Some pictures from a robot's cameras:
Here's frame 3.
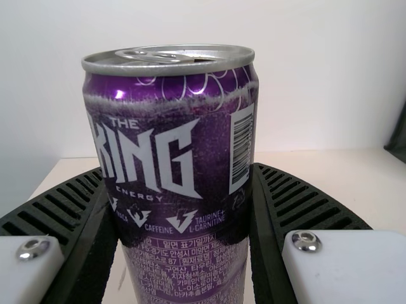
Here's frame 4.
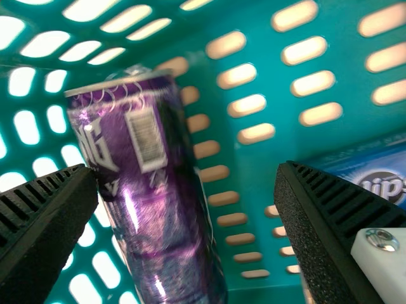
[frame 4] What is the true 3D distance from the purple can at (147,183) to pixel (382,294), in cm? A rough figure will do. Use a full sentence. The real-world distance between the purple can at (147,183) and pixel (382,294) is approximately 9 centimetres.
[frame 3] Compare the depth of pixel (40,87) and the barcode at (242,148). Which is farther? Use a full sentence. Comparing how far pixel (40,87) and the barcode at (242,148) are from the camera, the farther is pixel (40,87).
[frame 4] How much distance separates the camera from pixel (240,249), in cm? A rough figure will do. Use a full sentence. The camera sees pixel (240,249) at a depth of 18 centimetres.
